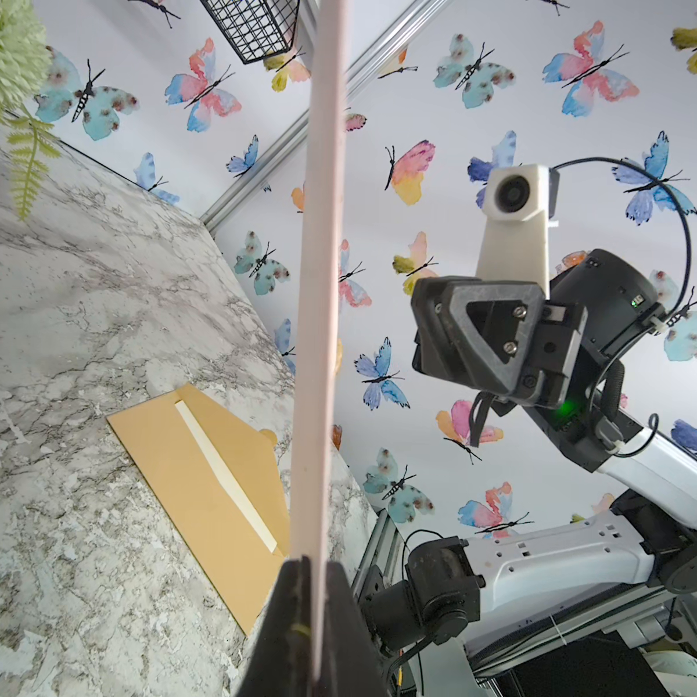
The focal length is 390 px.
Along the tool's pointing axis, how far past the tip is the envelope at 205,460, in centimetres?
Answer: Around 27 centimetres to go.
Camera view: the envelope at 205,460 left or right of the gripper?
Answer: Pretty sure it's left.
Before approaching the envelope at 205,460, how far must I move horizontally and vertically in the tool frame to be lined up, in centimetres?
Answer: Go 11 centimetres to the left and 20 centimetres down.
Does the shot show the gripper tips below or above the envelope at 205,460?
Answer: The gripper tips appear below the envelope at 205,460 in the shot.
